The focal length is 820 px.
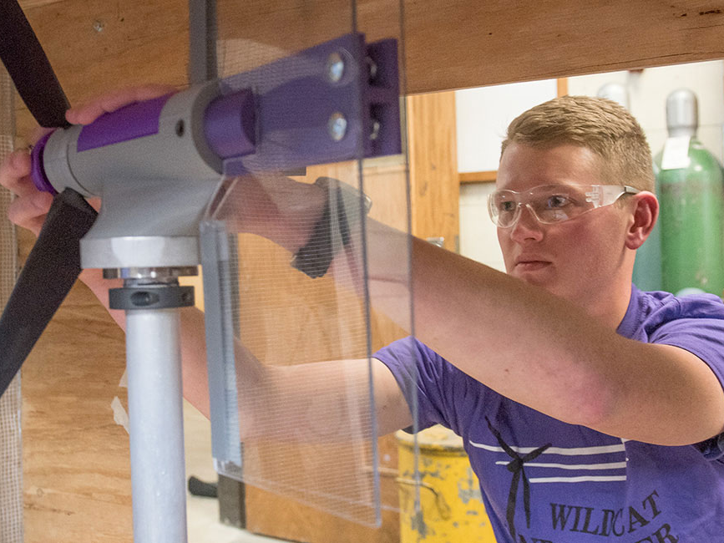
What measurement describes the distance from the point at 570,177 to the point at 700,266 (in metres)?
1.70

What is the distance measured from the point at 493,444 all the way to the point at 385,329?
68cm

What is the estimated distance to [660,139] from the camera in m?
3.09

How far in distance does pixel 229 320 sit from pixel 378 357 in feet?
0.29

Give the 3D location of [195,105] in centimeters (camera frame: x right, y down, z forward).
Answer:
(-10, -9, 46)

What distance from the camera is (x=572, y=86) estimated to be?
3.18 meters

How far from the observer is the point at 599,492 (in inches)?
40.4

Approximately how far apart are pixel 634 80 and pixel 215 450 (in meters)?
2.95

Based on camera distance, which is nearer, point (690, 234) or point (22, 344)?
point (22, 344)

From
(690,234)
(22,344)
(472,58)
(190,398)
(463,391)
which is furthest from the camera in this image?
(690,234)

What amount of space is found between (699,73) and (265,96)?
2.90 meters

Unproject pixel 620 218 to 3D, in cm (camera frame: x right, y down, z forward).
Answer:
(36, -7, 119)

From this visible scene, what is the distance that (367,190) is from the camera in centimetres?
44

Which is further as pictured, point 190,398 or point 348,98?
point 190,398

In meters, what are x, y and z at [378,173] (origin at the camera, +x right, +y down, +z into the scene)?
(0.01, -0.05, 0.44)

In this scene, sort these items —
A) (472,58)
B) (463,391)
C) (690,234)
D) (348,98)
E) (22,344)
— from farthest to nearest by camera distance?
(690,234), (463,391), (472,58), (22,344), (348,98)

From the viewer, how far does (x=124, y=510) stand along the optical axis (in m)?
1.18

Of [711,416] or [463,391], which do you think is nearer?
[711,416]

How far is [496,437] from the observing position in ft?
3.60

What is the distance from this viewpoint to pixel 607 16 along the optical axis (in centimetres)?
90

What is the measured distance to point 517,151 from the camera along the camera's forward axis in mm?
1202

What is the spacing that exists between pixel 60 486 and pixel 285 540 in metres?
0.52

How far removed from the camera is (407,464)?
46 cm
